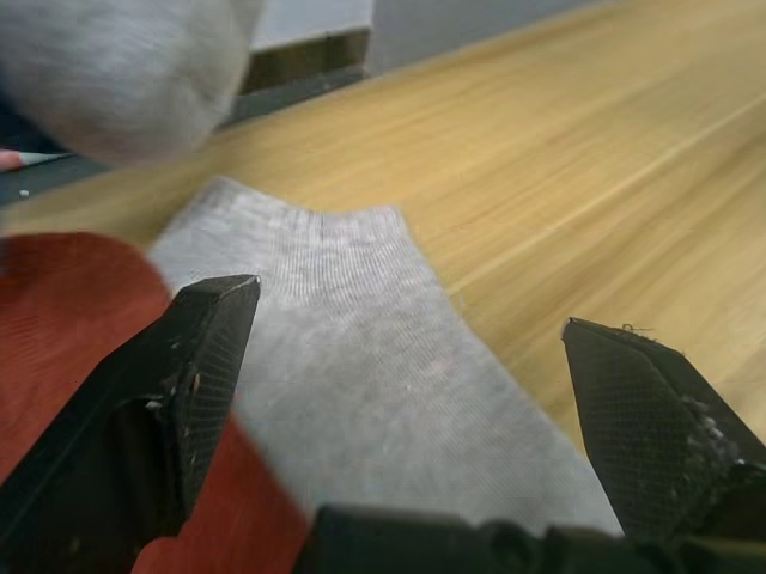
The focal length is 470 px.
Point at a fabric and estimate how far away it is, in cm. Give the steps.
Pixel: (374, 401)
Opposite edges: (270, 464), (462, 321)
Size in pixels = √((462 − 270)² + (464 − 321)²) = 239 px
Physical size ≈ 8.0 cm
Distance from the camera = focal length × physical size / size in pixels = 470 × 8.0 / 239 = 15.7 cm
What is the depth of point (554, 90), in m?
0.24
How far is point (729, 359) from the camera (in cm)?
16.9
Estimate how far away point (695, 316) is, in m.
0.18
